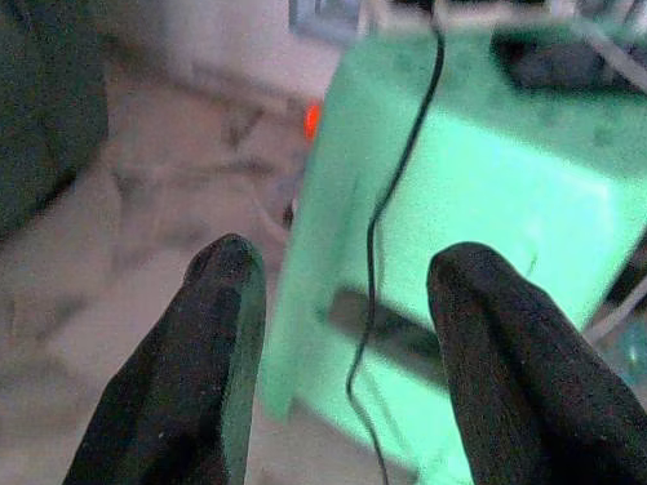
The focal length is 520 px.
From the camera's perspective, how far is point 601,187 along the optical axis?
0.357 metres

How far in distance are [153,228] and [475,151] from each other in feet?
2.755

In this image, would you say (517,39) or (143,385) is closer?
(143,385)

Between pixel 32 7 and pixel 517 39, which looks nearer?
pixel 517 39

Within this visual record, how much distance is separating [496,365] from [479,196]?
35.0 centimetres

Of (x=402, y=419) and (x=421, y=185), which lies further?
(x=402, y=419)

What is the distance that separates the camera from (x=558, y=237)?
39.2cm

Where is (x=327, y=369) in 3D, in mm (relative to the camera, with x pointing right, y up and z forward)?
(4, -157, 658)

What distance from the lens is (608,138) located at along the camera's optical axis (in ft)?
1.253

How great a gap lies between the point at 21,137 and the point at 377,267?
70.8 cm

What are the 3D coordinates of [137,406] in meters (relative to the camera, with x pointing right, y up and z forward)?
(-0.021, -0.019, 0.060)

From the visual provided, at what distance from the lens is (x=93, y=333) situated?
0.922 metres

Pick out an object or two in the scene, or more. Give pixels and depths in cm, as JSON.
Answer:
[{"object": "stool", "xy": [497, 191], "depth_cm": 39.5}]

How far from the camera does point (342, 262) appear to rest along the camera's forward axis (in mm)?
536

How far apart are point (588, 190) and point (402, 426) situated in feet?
1.315

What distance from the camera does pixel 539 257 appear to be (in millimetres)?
410

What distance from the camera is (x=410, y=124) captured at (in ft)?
1.320

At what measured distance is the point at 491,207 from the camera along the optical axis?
40.5 centimetres
